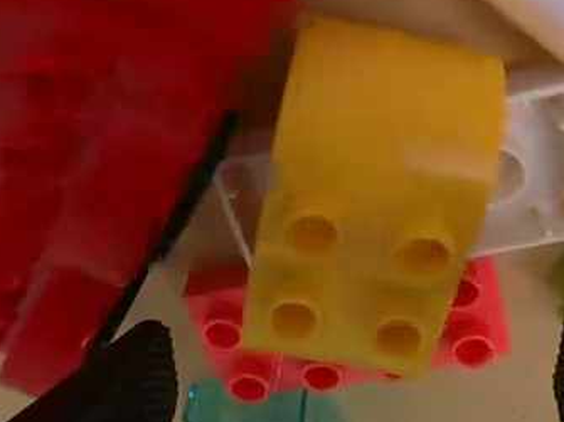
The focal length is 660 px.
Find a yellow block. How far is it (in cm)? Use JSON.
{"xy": [386, 152], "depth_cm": 9.1}
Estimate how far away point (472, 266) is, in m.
0.125
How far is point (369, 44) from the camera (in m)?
0.093
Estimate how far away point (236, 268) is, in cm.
13.8
